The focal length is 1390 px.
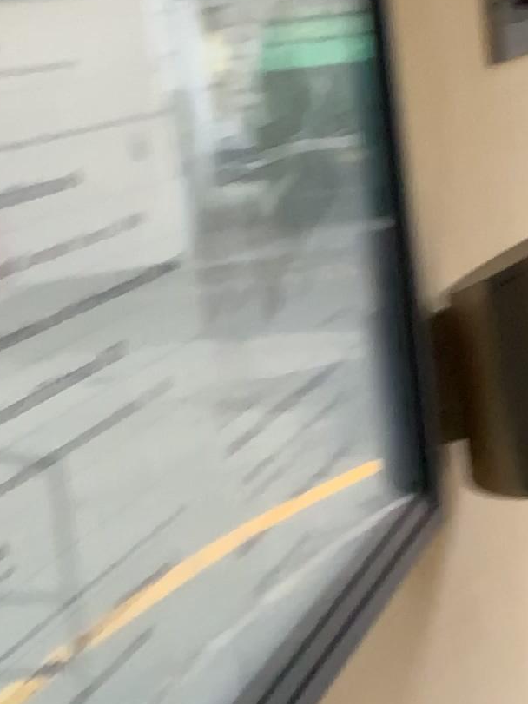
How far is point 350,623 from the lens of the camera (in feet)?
4.64

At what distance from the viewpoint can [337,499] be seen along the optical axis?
1.43 meters

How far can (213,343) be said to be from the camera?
1.16 m

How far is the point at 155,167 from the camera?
1.05 m

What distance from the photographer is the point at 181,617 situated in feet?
3.60

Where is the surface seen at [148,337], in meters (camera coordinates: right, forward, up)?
(-0.08, 1.04, 0.01)

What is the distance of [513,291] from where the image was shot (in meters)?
1.69

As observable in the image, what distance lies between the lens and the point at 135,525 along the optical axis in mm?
1024

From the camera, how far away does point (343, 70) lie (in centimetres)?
145

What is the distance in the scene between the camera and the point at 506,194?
2.59 metres

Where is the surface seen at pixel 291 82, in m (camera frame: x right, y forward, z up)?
(0.03, 1.31, 0.25)
